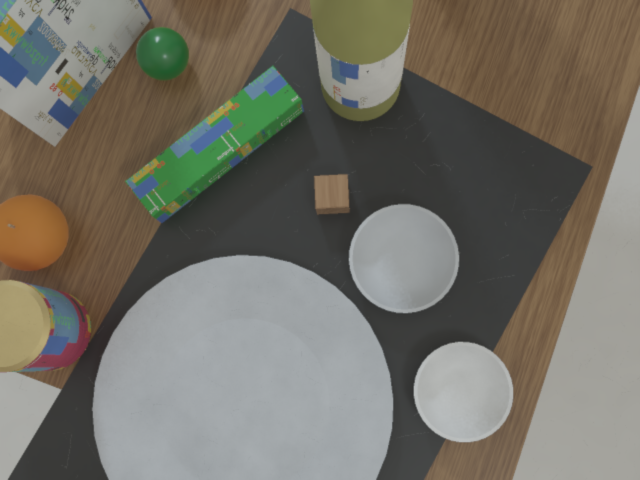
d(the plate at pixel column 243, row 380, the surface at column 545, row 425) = 93 cm.
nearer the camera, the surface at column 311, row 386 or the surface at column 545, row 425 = The surface at column 311, row 386.
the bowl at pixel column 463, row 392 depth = 73 cm.
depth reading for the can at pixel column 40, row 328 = 65 cm.
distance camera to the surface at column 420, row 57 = 79 cm.
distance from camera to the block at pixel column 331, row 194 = 74 cm.
